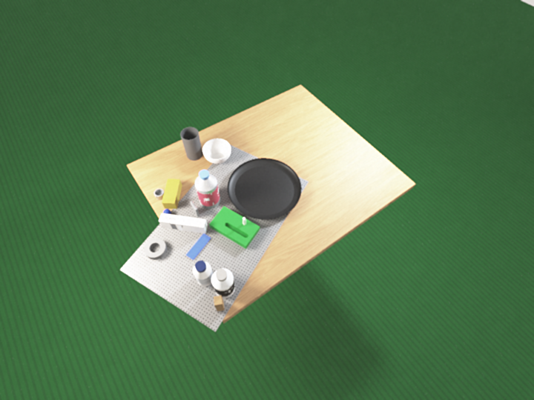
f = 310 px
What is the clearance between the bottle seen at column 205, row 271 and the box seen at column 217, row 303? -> Roughly 5.7 cm.
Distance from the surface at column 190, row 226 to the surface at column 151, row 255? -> Roughly 14.2 cm.
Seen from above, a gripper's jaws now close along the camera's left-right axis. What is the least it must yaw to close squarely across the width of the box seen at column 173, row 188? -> Roughly 2°.
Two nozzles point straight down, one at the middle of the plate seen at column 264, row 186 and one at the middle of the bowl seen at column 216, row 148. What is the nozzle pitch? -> Roughly 22.2 cm.
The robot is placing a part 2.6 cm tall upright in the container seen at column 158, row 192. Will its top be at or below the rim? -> No.
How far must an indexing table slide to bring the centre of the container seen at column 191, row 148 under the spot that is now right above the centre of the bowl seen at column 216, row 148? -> Roughly 9.0 cm.
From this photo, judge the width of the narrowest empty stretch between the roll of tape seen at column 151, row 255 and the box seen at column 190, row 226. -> Roughly 4.5 cm.
